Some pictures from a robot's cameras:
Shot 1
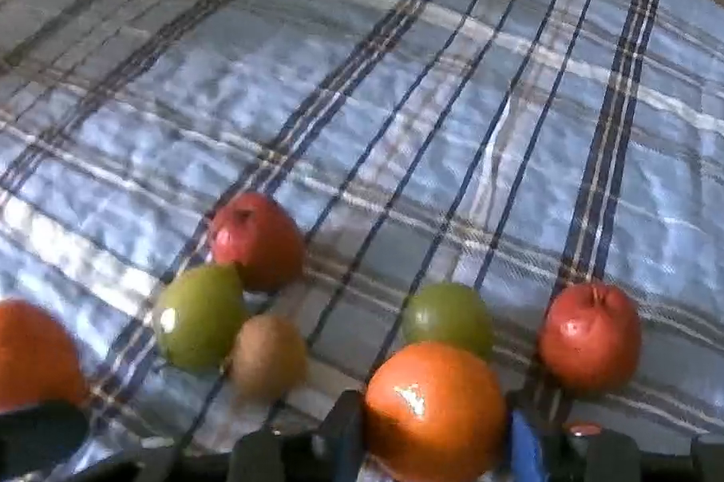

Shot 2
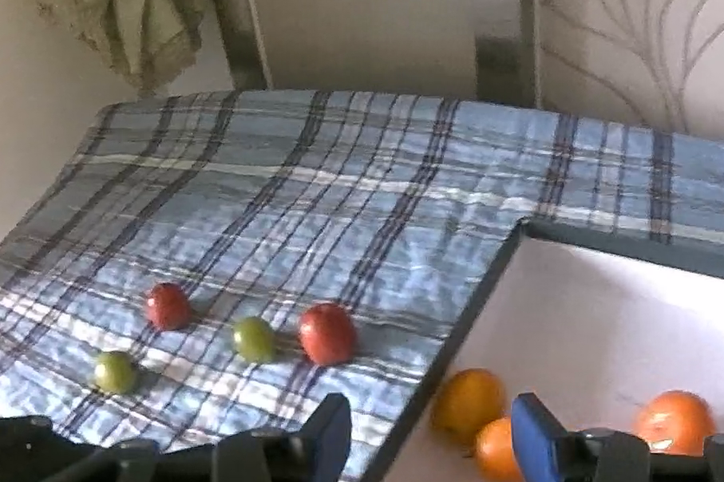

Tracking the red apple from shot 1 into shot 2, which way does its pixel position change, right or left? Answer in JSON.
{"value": "left"}

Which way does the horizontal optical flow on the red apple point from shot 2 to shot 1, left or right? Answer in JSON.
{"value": "right"}

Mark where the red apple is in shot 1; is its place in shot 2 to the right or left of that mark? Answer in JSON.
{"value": "left"}

